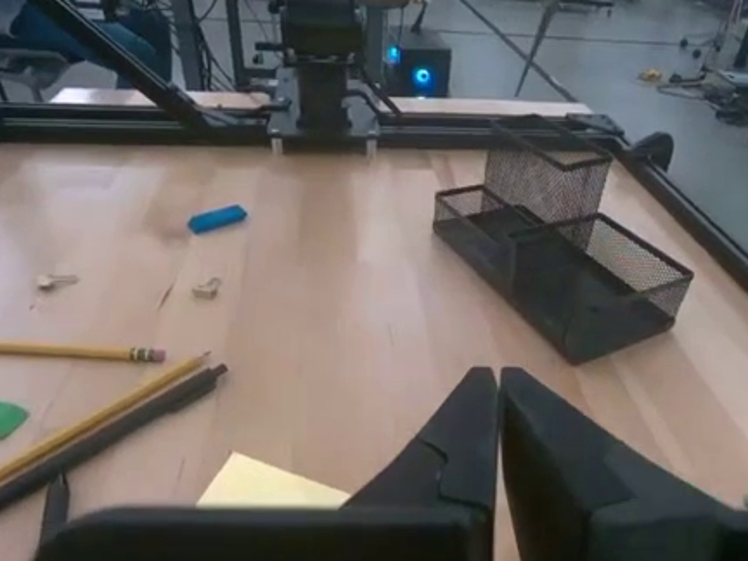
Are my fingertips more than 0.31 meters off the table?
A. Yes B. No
B. No
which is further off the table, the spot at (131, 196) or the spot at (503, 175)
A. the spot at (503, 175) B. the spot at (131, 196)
A. the spot at (503, 175)
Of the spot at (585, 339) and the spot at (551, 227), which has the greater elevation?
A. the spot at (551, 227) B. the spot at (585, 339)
A. the spot at (551, 227)
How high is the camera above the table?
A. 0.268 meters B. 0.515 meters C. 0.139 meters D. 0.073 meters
A. 0.268 meters
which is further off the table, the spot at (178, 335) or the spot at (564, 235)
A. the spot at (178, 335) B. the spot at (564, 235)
B. the spot at (564, 235)
